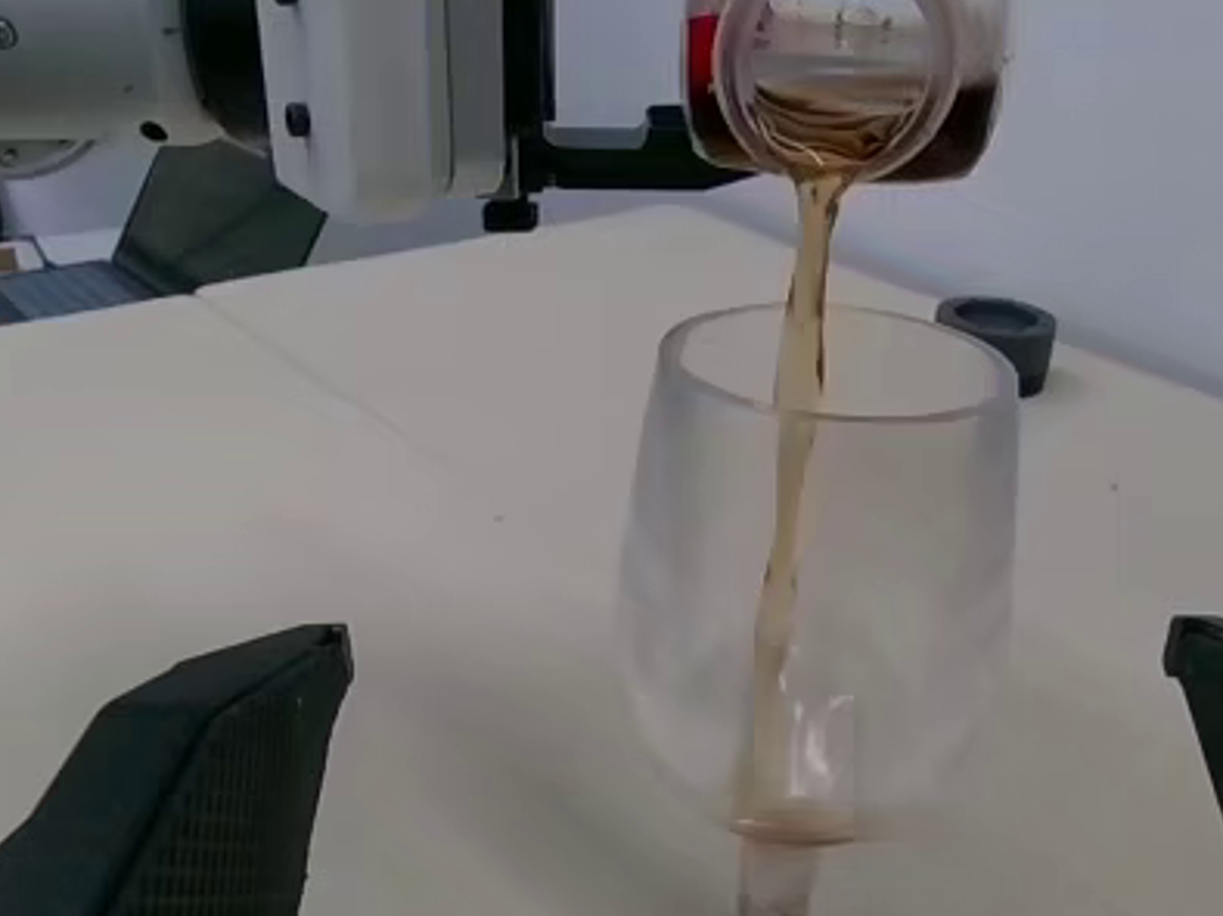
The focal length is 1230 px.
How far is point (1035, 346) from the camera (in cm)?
63.5
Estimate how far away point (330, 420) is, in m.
0.575
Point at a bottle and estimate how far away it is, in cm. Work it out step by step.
Position in the image: (845, 32)
Endpoints: (684, 35), (1006, 52)
Apparent size = sqrt((1006 - 684)^2 + (52 - 35)^2) = 322 px
Physical size: about 4.5 cm
Distance from the camera = focal length * physical size / apparent size = 1230 * 4.5 / 322 = 17.2 cm
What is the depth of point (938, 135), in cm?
17.4
